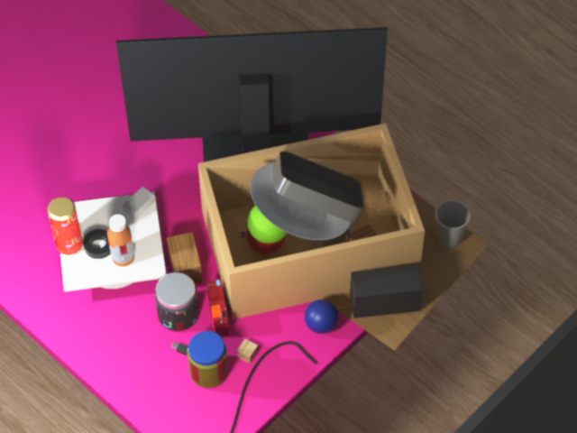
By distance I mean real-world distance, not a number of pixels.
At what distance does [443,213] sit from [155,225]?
22.46 inches

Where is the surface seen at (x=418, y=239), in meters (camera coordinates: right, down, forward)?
(0.248, 0.044, 3.173)

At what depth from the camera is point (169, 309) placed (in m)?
3.161

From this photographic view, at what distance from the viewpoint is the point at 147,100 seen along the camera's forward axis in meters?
3.270

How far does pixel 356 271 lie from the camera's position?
321.1cm

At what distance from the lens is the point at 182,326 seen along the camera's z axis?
3208 mm

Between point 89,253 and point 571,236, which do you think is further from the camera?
point 571,236

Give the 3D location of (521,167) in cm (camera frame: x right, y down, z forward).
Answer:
(58.4, -12.3, 417.3)

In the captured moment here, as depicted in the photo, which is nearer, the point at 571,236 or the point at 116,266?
the point at 116,266

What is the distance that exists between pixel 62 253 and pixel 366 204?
0.624 metres

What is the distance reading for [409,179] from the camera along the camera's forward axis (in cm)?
415.5

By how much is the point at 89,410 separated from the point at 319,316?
2.804ft

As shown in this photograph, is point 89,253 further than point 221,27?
No

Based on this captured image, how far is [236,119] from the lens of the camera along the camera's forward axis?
3.340m

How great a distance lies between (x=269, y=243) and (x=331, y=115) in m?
0.295

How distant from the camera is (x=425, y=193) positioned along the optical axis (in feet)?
13.553

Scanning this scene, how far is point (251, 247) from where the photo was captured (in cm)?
329.0
